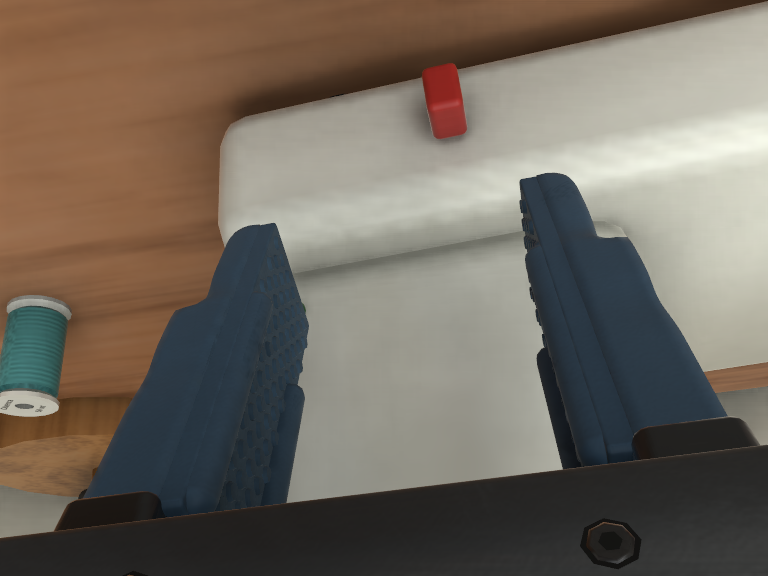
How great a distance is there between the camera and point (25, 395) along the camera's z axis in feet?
1.023

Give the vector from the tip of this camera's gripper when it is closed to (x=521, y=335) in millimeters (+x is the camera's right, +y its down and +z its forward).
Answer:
(32, 20, 39)

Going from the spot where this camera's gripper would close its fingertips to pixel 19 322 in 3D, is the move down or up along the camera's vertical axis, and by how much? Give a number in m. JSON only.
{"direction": "down", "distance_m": 0.023}

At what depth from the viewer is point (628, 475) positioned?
64 mm

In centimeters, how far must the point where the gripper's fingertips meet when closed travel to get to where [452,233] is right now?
5.7

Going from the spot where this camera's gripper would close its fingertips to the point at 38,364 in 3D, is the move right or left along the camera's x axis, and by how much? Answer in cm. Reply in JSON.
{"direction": "left", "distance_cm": 16.2}

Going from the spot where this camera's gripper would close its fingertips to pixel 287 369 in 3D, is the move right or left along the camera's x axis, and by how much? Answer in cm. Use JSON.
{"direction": "left", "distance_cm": 2.4}

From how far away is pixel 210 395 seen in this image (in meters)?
0.103

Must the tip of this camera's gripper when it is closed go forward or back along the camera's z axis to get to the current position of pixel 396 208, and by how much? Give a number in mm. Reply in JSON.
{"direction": "forward", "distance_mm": 47}

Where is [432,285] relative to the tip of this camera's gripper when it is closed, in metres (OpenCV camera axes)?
(0.009, 0.006, 0.051)

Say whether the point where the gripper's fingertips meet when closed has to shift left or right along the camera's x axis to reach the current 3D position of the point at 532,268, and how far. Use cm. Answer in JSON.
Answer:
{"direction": "right", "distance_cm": 1.9}

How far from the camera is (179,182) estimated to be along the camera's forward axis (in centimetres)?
27.0

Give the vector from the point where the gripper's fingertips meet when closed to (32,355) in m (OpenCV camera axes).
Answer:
(-0.165, 0.038, 0.168)

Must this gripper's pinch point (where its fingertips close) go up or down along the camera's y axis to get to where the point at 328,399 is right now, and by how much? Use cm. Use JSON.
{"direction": "down", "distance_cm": 3.8}

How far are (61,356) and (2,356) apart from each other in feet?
0.081

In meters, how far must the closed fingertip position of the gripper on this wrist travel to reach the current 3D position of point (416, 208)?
0.049

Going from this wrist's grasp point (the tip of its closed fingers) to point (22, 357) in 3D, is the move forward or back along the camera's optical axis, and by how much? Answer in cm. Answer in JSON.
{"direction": "forward", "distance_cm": 16.7}

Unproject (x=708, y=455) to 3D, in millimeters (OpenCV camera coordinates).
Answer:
(29, 15, 64)

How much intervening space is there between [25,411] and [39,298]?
0.174ft

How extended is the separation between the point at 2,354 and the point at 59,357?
0.94 inches
